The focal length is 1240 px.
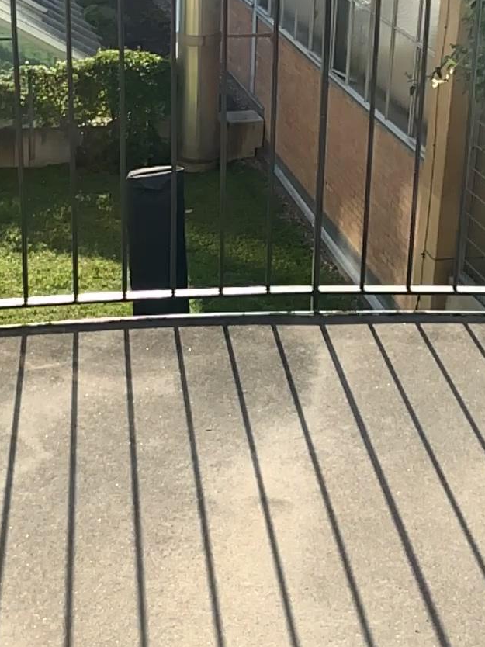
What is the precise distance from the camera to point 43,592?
2251 millimetres

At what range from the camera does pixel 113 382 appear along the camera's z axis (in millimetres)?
2947

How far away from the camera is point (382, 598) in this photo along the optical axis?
2.26m

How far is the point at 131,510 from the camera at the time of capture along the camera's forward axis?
2482 millimetres

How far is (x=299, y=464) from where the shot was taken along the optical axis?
104 inches

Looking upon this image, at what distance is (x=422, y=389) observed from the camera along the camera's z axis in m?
2.96

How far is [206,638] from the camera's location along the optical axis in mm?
2153
